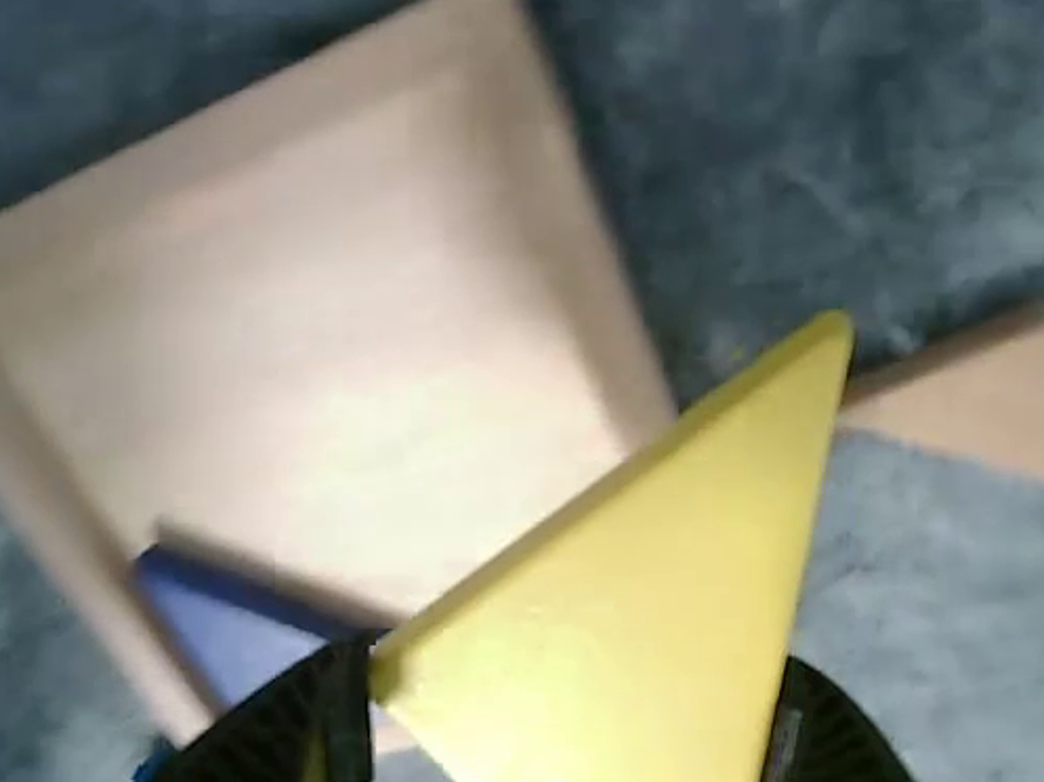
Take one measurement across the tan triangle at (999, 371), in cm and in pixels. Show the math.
Actual size ≈ 2.3 cm
Edges: (976, 459), (1017, 309)
Size in pixels = √((1017 - 976)² + (459 - 309)²) = 156 px
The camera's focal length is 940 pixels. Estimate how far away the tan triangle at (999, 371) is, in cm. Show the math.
Distance from the camera = focal length · actual size / size in pixels = 940 · 2.3 / 156 = 13.9 cm
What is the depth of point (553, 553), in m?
0.107
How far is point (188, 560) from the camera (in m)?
0.183
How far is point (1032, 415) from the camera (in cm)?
14.0
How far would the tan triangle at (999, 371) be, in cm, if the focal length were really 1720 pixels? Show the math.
Distance from the camera = focal length · actual size / size in pixels = 1720 · 2.3 / 156 = 25.4 cm
